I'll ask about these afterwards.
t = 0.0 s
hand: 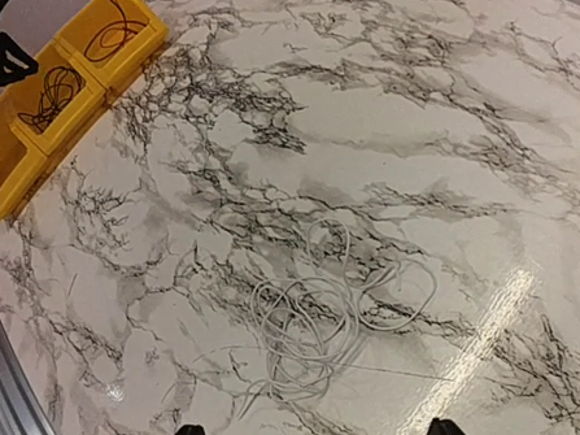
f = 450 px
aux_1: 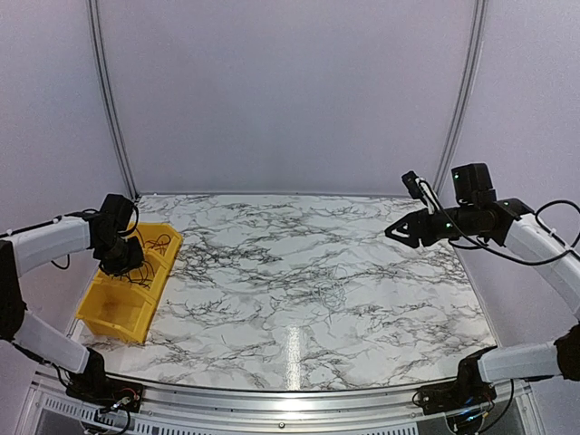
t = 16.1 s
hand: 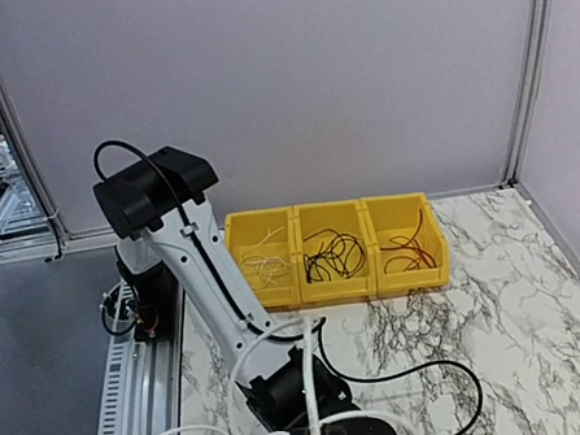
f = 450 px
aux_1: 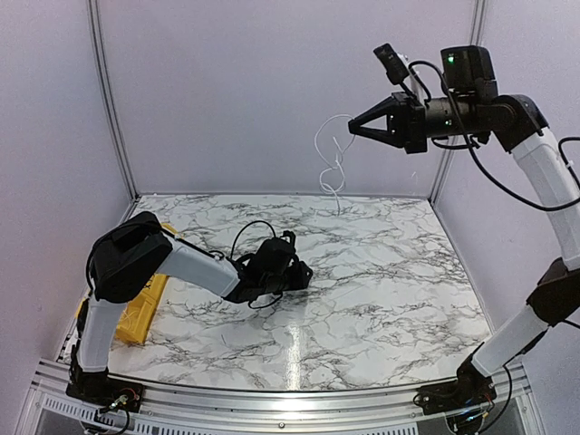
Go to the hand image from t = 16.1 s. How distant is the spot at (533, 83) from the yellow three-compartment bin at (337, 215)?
493 mm.
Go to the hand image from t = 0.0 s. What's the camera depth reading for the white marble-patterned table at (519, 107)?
358 mm.
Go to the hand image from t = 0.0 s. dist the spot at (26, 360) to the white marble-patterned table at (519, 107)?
579 mm.
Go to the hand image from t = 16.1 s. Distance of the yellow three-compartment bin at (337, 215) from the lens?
805 mm.
